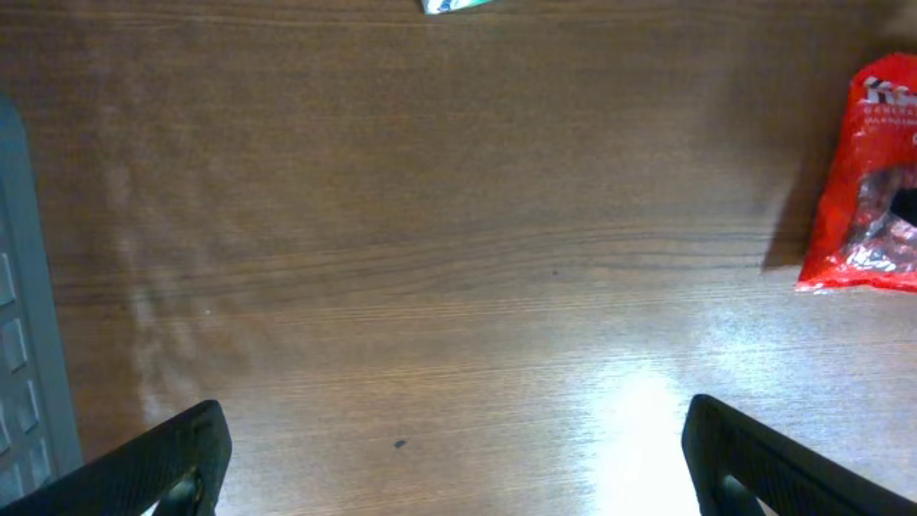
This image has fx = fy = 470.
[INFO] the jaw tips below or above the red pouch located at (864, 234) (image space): below
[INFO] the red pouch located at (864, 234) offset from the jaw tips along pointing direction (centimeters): 21.7
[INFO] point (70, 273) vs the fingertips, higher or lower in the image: higher
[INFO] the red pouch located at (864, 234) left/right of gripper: right
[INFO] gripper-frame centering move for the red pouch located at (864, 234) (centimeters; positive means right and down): (27.4, 5.0)
